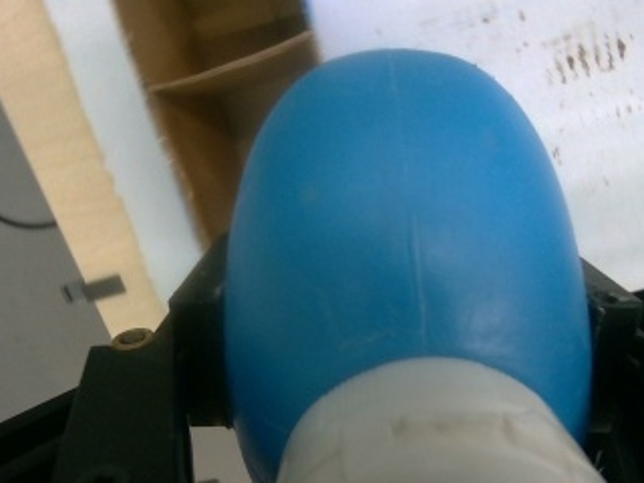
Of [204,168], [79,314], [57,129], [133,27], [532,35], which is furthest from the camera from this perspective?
[79,314]

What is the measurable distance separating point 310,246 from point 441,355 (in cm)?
2.5

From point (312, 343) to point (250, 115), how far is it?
1.209 feet

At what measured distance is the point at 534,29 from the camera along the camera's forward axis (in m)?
0.375

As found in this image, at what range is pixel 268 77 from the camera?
1.043 ft

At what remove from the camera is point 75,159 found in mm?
447

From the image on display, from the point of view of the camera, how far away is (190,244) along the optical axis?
1.485ft

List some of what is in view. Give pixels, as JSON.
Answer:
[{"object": "matt white plastic cap", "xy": [437, 427]}]

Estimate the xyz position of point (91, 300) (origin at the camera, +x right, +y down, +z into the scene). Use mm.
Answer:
(-253, 65, 489)

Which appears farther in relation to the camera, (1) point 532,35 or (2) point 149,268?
(2) point 149,268

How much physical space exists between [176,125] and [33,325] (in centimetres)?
124.1

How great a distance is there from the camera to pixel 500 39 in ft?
1.241

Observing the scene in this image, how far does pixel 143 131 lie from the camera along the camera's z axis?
0.424 m

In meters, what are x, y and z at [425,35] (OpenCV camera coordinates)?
(0.092, -0.182, 0.380)

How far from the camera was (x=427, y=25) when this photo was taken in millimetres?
378

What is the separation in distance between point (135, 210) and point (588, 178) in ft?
1.463

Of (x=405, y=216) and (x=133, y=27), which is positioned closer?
(x=405, y=216)

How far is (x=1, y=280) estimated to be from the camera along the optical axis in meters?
1.209
